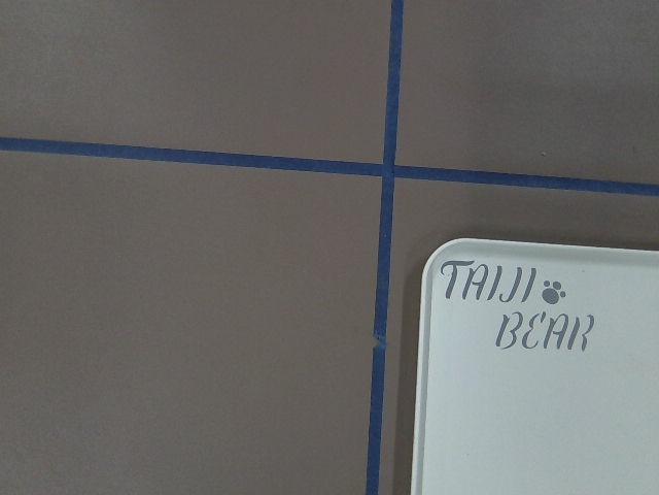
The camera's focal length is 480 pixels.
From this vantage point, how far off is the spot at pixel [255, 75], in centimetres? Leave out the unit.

37.9

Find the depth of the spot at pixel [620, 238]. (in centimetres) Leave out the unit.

39.4

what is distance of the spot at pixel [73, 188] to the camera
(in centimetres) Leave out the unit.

36.7

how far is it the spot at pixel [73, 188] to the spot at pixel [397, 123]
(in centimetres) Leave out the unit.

25.8

